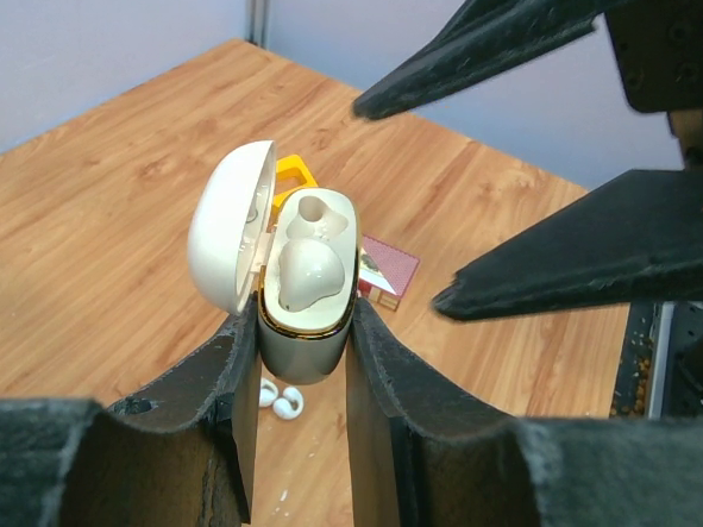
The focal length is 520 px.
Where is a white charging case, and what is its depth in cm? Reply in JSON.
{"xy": [237, 248], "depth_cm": 10.5}
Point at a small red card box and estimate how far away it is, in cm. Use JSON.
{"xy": [388, 268], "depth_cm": 53.9}
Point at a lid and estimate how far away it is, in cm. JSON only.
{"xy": [233, 206], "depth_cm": 11.0}
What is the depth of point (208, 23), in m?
0.824
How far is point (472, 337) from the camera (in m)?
0.515
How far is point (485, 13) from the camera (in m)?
0.121
